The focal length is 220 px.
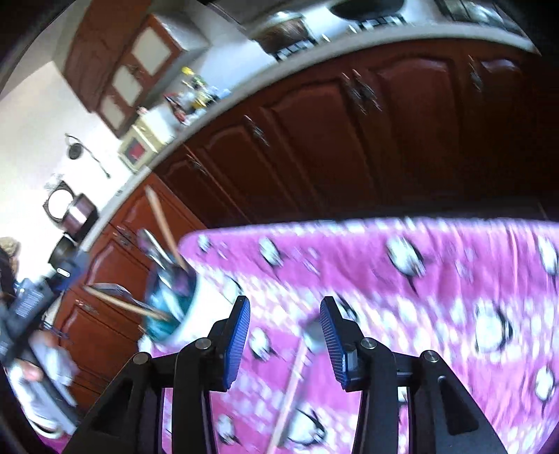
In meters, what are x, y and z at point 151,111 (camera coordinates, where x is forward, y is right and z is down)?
(1.035, -0.875, -0.921)

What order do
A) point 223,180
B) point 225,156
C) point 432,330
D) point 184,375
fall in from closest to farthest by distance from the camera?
point 184,375 → point 432,330 → point 225,156 → point 223,180

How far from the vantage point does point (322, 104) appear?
0.600 meters

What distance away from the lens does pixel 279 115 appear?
678 mm

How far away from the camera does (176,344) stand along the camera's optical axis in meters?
0.219

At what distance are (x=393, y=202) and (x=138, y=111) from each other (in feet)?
5.424

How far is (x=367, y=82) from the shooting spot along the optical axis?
18.95 inches

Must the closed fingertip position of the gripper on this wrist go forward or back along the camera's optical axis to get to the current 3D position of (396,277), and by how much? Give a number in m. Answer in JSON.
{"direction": "forward", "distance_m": 0.082}

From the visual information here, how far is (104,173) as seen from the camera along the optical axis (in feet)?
3.936

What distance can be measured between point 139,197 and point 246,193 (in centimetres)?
64.9

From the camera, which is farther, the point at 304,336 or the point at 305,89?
the point at 305,89

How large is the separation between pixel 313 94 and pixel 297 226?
0.553 meters

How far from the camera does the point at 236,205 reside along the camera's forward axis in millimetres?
1180

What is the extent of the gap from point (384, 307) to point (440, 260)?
82 millimetres

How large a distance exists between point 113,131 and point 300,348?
205.2cm

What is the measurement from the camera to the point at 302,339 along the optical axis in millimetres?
255

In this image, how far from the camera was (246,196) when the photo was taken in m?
1.099

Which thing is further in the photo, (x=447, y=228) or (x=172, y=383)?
(x=447, y=228)

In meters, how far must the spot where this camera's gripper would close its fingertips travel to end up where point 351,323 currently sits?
0.048

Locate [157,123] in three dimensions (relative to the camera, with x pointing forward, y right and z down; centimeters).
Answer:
(108.3, -83.1, -83.4)

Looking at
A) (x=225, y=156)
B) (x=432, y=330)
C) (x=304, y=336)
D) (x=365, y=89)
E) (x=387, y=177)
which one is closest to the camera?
(x=432, y=330)

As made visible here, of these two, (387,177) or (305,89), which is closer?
(305,89)

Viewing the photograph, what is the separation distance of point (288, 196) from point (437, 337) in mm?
924

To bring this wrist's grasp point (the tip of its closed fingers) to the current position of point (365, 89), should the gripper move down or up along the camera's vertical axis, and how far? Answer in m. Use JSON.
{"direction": "up", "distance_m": 0.538}

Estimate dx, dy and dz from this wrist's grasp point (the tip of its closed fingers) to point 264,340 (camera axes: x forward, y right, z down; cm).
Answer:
(15.2, -2.5, 9.2)

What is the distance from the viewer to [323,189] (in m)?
0.915

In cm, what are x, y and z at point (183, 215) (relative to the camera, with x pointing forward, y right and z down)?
(130.0, -64.1, -21.4)
